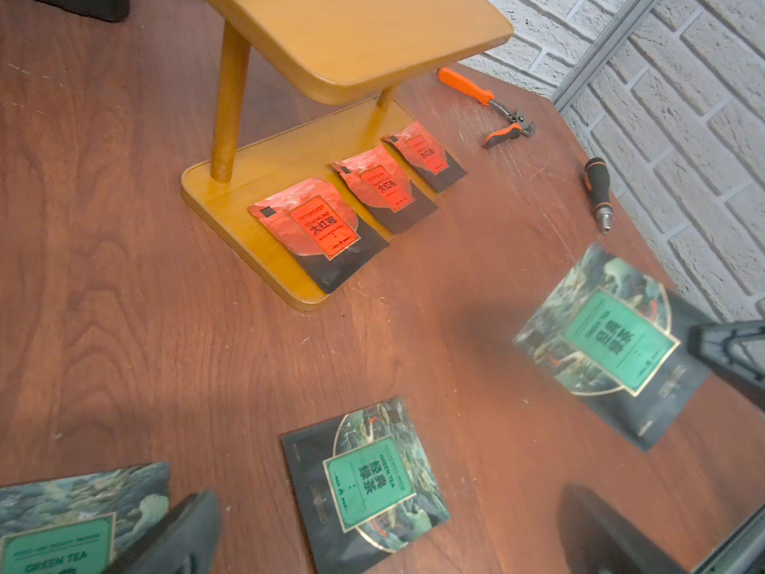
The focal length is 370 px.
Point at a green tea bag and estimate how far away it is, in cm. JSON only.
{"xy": [613, 342], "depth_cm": 20.3}
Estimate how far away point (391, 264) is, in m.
0.34
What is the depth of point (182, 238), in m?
0.26
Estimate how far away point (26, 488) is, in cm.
16.4
